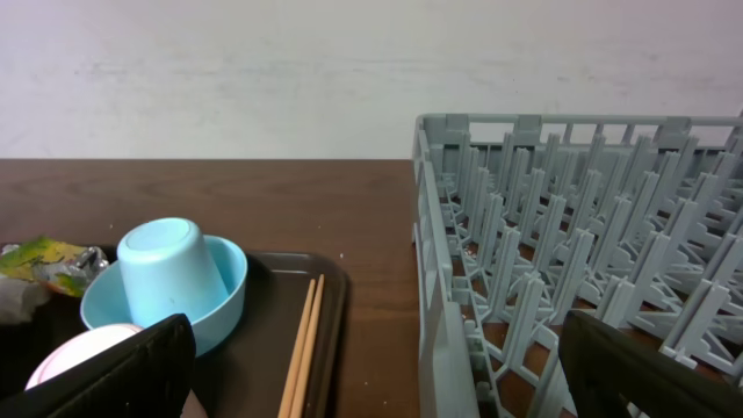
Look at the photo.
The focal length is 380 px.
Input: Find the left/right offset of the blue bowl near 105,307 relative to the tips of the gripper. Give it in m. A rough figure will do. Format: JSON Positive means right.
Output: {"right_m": -0.20}
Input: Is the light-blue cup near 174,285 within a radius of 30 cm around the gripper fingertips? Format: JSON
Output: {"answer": true}
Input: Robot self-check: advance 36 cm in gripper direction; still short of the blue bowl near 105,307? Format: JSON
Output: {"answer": false}
